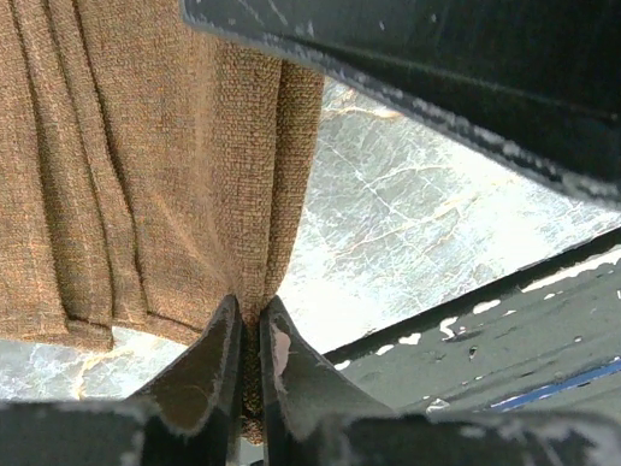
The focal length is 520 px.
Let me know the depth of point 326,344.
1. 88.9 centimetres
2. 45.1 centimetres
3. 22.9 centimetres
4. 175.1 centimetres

3

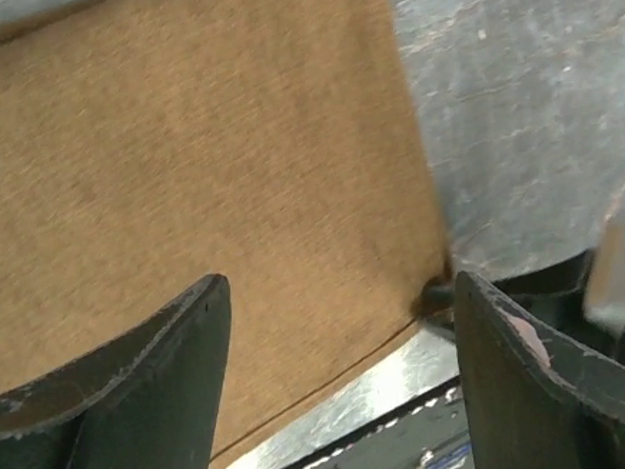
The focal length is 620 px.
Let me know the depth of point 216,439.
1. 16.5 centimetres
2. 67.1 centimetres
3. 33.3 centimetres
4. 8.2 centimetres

3

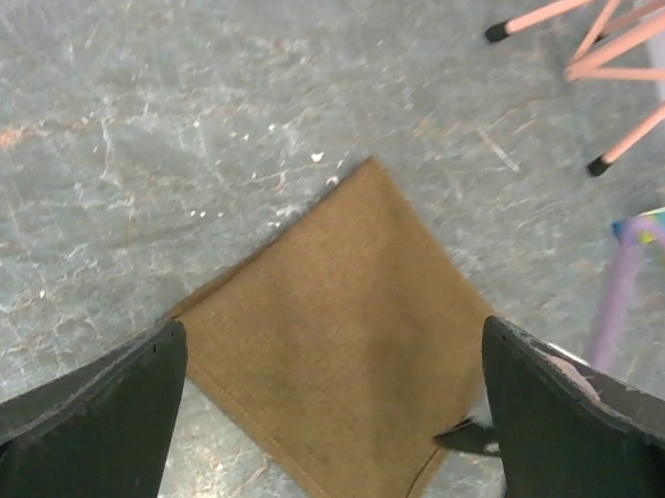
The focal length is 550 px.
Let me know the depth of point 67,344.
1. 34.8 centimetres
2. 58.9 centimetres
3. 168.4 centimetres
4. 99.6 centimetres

1

